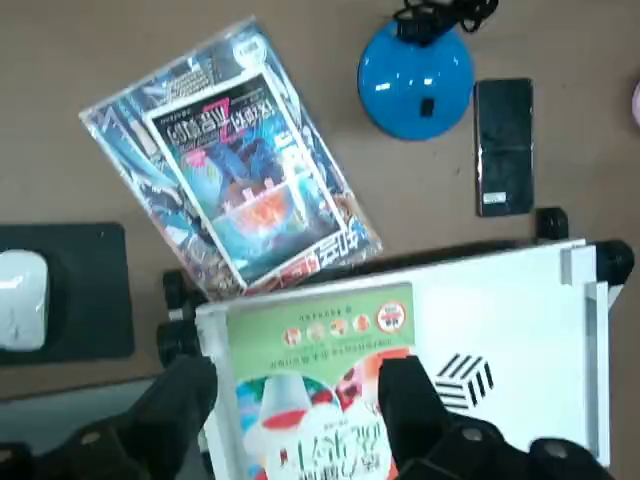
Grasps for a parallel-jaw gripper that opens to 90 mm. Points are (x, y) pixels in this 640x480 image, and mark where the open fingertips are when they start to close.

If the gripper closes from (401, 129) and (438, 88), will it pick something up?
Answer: No

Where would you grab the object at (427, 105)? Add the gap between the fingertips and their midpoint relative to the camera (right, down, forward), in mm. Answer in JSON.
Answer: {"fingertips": [[406, 110], [436, 110]], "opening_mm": 37, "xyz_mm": [114, -156, 450]}

